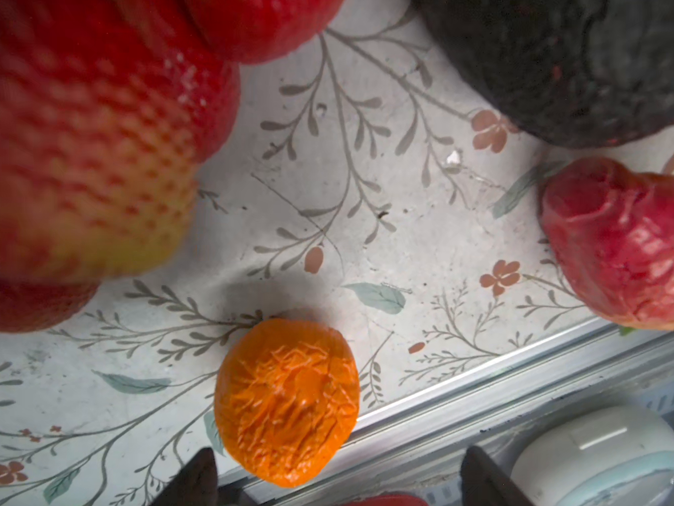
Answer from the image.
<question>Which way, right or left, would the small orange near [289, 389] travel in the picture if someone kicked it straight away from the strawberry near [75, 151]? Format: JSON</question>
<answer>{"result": "right"}</answer>
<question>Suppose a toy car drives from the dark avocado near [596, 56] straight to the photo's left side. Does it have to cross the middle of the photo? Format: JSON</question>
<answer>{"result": "yes"}</answer>
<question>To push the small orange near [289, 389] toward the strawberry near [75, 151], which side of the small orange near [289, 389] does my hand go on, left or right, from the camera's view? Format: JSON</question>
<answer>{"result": "right"}</answer>
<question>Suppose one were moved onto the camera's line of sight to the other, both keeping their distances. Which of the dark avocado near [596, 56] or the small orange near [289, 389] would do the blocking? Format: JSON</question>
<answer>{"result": "the dark avocado"}</answer>
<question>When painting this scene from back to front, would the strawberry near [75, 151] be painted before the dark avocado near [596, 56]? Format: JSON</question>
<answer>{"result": "no"}</answer>
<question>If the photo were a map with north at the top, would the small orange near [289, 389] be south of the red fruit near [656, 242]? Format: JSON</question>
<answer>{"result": "yes"}</answer>
